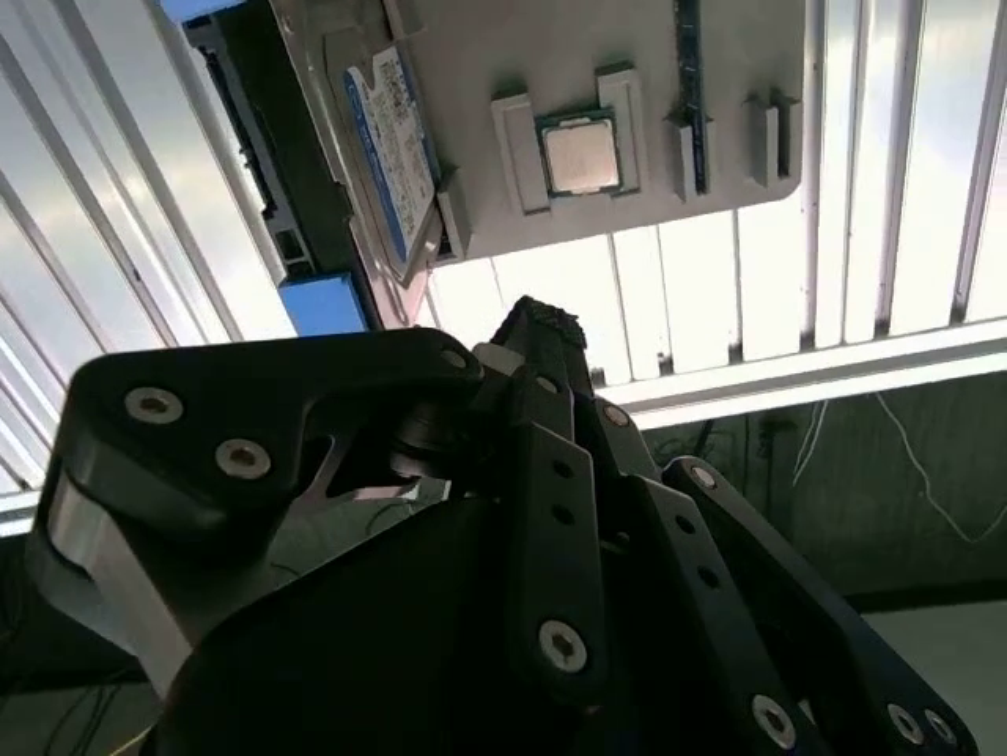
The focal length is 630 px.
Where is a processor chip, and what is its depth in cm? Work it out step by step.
Location: (582, 158)
Opposite edges: (575, 118), (585, 193)
Size in the image = sqrt((585 - 575)**2 + (193 - 118)**2) = 76 px
True size ~ 3.4 cm
Distance from the camera = focal length * true size / size in the image = 630 * 3.4 / 76 = 28.2 cm
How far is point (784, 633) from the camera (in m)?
0.095
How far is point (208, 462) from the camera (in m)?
0.070
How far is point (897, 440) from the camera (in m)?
1.414
